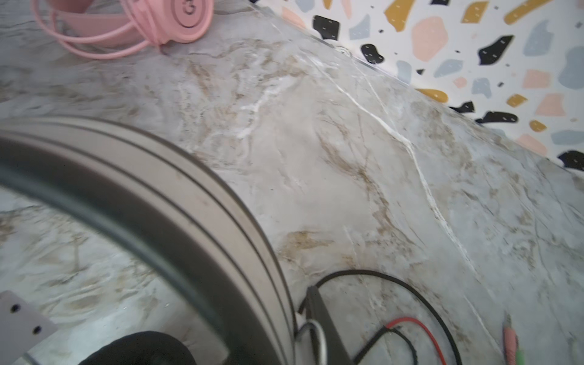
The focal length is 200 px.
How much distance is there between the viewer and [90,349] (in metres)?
0.18

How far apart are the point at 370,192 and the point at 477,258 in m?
0.15

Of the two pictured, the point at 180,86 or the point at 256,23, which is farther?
the point at 256,23

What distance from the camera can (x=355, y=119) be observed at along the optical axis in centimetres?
32.2

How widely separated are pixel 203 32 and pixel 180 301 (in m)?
0.36

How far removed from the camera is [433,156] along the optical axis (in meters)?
0.32

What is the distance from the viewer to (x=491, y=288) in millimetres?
252

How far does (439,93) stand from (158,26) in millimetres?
475

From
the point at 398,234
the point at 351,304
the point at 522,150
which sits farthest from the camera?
the point at 522,150

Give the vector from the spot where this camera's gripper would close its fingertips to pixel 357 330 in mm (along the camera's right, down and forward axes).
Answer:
(74, 96, 120)

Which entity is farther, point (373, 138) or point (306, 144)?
point (373, 138)

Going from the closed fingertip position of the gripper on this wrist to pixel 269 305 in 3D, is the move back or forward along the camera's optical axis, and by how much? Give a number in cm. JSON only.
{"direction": "back", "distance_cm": 4.1}

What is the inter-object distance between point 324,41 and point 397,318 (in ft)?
1.47

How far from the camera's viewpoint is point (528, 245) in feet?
0.93

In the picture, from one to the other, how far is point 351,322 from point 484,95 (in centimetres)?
41.4

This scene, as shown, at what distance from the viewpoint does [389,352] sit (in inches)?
8.31

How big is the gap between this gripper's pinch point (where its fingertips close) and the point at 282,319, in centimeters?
3.7

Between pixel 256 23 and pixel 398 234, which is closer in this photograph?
pixel 398 234

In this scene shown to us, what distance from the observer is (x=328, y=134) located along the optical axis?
304mm

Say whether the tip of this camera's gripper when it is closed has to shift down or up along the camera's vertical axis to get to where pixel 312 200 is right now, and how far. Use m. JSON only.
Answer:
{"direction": "up", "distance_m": 0.026}

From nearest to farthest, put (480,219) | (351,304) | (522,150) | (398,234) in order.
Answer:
(351,304) < (398,234) < (480,219) < (522,150)

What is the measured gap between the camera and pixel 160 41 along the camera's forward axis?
0.963 feet

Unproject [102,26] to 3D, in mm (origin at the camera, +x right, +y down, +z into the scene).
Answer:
(-236, -183, 261)

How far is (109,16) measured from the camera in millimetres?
260

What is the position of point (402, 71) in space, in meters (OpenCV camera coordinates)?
(0.218, -0.195, 0.389)

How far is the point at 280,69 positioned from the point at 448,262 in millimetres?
352

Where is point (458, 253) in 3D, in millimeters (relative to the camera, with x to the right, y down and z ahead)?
(220, 88, 263)
